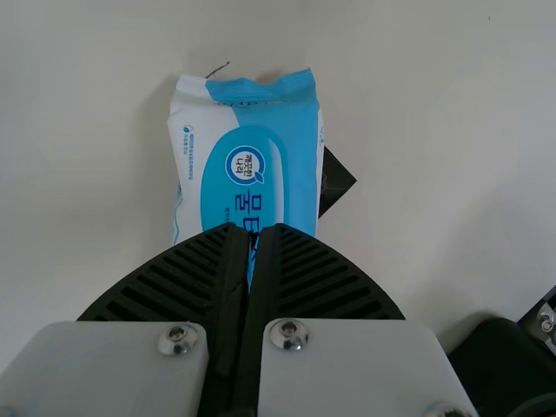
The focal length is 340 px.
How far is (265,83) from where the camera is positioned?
21.4 cm

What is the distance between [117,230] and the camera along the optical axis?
0.22m

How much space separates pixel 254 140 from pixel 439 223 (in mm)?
148

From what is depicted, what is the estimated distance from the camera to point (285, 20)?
0.21 metres

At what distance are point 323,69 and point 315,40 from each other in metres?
0.02

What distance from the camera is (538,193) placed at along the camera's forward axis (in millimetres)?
237

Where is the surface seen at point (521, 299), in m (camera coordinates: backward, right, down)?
(-0.245, 0.178, 0.070)

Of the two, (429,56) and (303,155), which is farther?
(429,56)

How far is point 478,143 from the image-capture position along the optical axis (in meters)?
0.23

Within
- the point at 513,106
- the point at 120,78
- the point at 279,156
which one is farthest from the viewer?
the point at 513,106

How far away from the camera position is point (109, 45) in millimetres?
204

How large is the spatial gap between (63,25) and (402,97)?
0.21 m

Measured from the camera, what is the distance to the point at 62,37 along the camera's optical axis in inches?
7.93

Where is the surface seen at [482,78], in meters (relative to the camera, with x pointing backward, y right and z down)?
(-0.224, 0.137, -0.083)

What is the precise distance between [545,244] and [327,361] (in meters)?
0.26

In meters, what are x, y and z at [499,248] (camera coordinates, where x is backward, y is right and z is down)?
(-0.240, 0.158, 0.032)

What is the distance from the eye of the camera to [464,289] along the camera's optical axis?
9.49 inches

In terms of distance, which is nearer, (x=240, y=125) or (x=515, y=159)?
(x=240, y=125)

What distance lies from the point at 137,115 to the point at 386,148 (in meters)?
0.16

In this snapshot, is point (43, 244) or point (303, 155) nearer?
point (303, 155)

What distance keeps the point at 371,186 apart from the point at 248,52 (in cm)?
11.7

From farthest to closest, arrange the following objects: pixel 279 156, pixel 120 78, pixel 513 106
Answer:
1. pixel 513 106
2. pixel 120 78
3. pixel 279 156

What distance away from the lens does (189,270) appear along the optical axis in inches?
3.81
